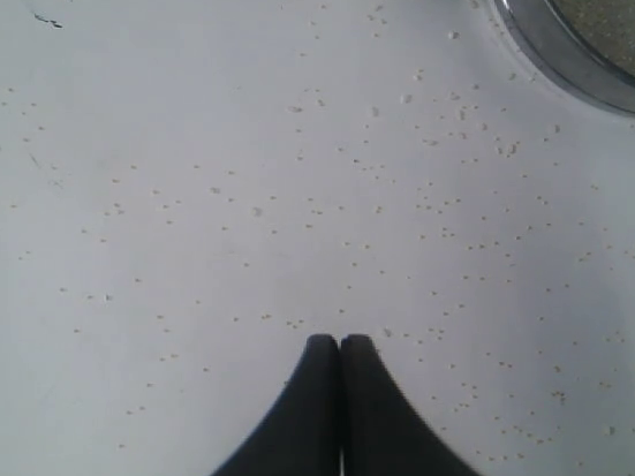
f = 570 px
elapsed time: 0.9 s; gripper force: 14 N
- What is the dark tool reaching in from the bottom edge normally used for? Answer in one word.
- Gripping
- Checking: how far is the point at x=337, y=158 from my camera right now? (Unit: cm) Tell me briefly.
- Somewhere near 29.7 cm.
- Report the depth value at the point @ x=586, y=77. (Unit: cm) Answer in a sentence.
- I'd estimate 30.4 cm.
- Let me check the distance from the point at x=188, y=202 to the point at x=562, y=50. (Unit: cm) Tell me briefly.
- Just about 21.3 cm.
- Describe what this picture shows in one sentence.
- A pale surface is scattered with small brownish specks, with the dark tips of a gripper at the bottom and part of a round metallic object in the top right corner.
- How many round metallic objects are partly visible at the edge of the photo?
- There is one round metallic object.
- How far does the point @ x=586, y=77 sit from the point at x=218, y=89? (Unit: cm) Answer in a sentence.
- It's about 19.7 cm.
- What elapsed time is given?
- 0.9 s
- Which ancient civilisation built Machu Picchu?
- The Inca
